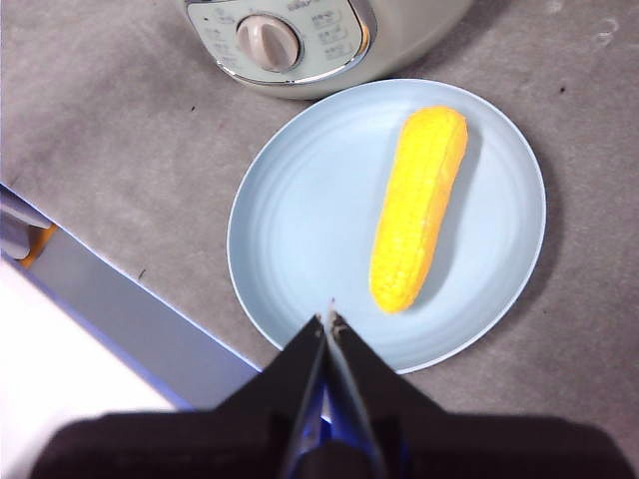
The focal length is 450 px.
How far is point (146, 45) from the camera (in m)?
0.48
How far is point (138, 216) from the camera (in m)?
0.38
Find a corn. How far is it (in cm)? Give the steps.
Pixel: (419, 207)
Opposite edges: (380, 309), (444, 106)
Apparent size = √((444 - 380)² + (309 - 106)²) = 213 px
True size ≈ 13.0 cm
Distance = focal length × true size / apparent size = 450 × 13.0 / 213 = 27.5 cm
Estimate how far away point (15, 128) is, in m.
0.50
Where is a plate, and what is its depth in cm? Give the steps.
Pixel: (291, 230)
Opposite edges: (238, 189), (539, 253)
Apparent size = √((539 - 238)² + (253 - 189)²) = 308 px
True size ≈ 20.0 cm
Distance = focal length × true size / apparent size = 450 × 20.0 / 308 = 29.2 cm
